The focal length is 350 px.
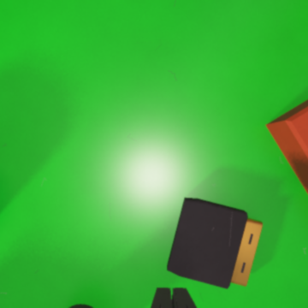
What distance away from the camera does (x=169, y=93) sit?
0.549ft

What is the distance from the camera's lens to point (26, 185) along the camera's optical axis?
0.559 feet

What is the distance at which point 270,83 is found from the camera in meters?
0.166

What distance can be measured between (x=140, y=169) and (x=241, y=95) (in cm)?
5.9

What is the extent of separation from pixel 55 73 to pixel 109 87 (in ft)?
0.089

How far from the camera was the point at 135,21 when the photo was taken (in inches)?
6.58

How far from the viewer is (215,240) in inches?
6.25

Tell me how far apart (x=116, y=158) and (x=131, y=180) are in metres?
0.012

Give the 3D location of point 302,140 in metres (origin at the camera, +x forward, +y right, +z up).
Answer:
(0.136, 0.057, 0.005)

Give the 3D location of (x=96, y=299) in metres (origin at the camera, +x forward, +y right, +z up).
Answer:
(0.170, -0.028, -0.070)

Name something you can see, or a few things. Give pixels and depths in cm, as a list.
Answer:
- plug (214, 244): 15.9 cm

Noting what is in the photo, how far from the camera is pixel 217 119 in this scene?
0.547ft

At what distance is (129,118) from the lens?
0.168m

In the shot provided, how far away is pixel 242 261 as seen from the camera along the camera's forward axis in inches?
6.31

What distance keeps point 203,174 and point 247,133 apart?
0.028 meters
